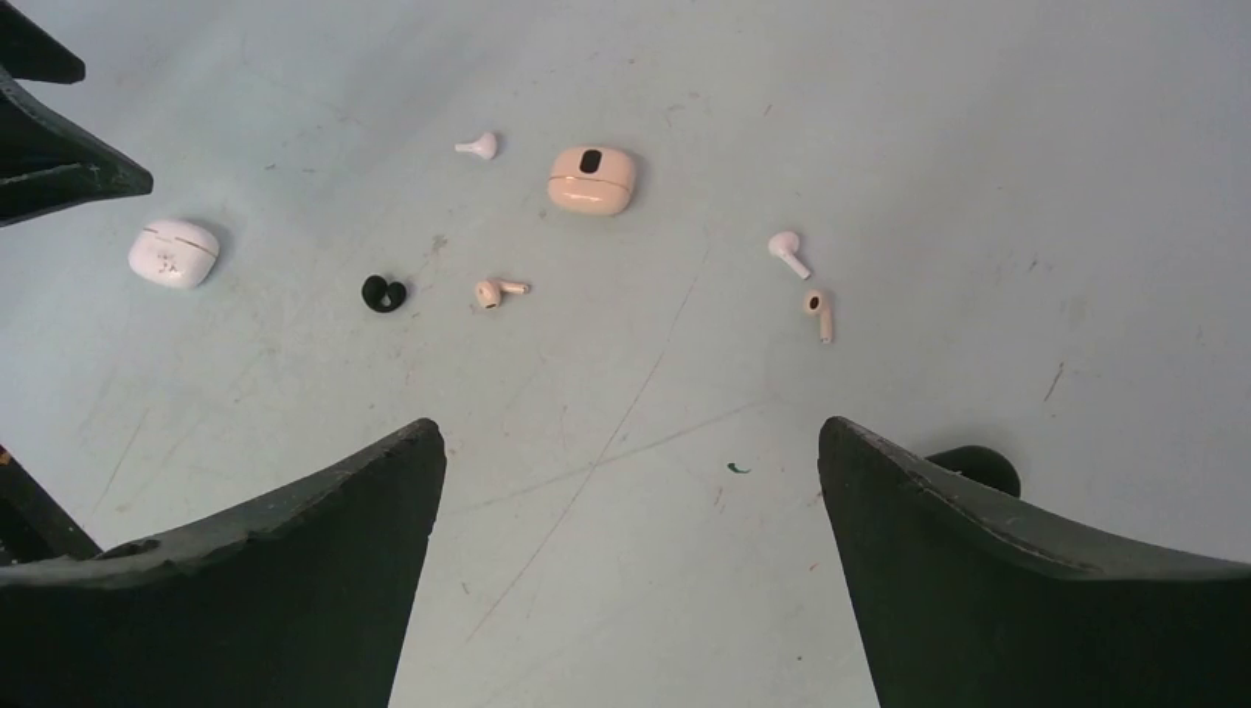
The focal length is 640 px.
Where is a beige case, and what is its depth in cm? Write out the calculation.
Pixel: (587, 183)
Edges: (549, 180), (633, 180)
Size in the image = 633 - 549 = 84 px
Actual size ≈ 5.3 cm
Depth = focal length × actual size / size in the image = 640 × 5.3 / 84 = 40.4 cm
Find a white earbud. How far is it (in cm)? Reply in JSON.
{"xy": [784, 244], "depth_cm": 38.3}
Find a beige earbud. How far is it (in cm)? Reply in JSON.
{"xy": [815, 301], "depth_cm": 36.7}
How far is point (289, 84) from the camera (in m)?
0.48
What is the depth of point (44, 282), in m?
0.44
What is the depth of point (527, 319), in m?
0.39
